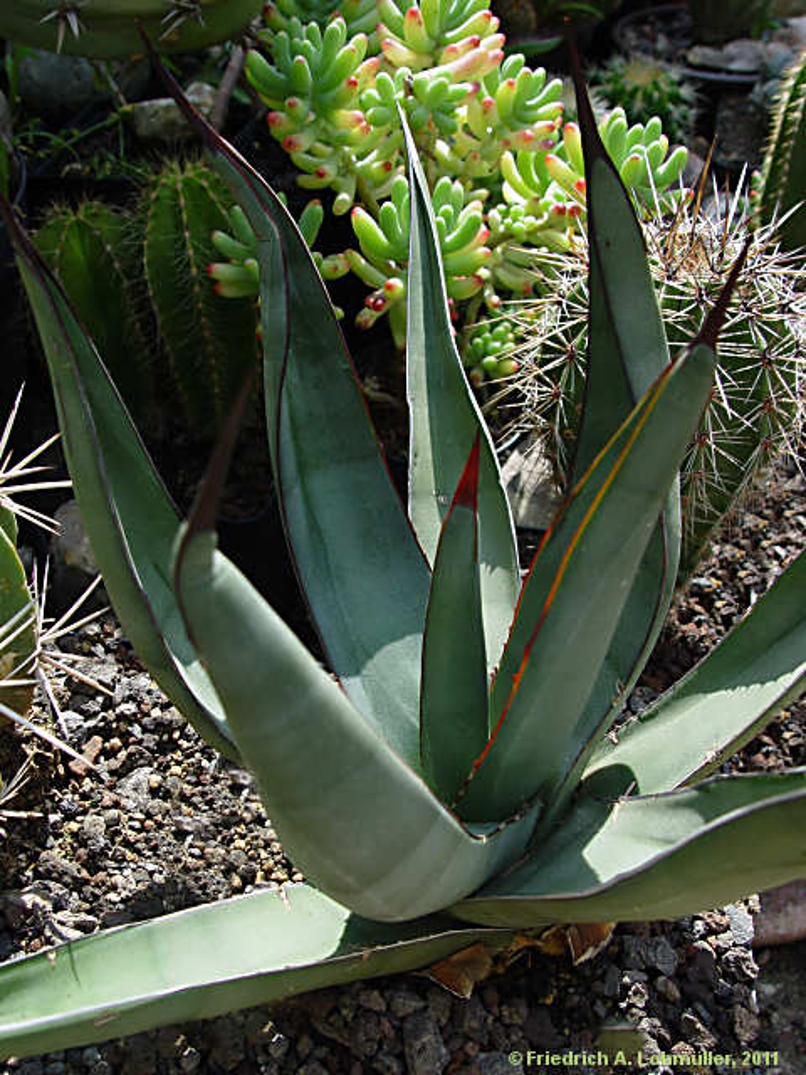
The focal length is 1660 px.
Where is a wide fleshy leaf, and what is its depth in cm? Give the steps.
Position in the image: (617, 397)
Opposite edges: (576, 64), (607, 719)
Size in pixels = √((607 - 576)² + (719 - 64)²) = 656 px
Real size ≈ 26.3 cm
Distance from the camera = focal length · real size / size in pixels = 1660 · 26.3 / 656 = 66.6 cm
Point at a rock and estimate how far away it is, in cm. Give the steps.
Position in the image: (170, 115)
Opposite edges: (135, 131), (214, 96)
Size in pixels = √((214 - 135)² + (131 - 96)²) = 86 px
Real size ≈ 5.7 cm
Distance from the camera = focal length · real size / size in pixels = 1660 · 5.7 / 86 = 110.0 cm
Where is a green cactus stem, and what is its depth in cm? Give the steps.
Position in the image: (192, 294)
Opposite edges: (172, 167), (215, 429)
Size in pixels = √((215 - 172)² + (429 - 167)²) = 266 px
Real size ≈ 14.8 cm
Distance from the camera = focal length · real size / size in pixels = 1660 · 14.8 / 266 = 92.4 cm
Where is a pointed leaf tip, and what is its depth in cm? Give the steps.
Position in the image: (219, 464)
Opposite edges: (195, 533), (251, 370)
Size in pixels = √((251 - 195)² + (533 - 370)²) = 172 px
Real size ≈ 5.1 cm
Distance from the camera = focal length · real size / size in pixels = 1660 · 5.1 / 172 = 49.2 cm
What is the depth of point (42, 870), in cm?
74.0
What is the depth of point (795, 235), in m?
0.996
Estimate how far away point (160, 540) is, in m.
0.700
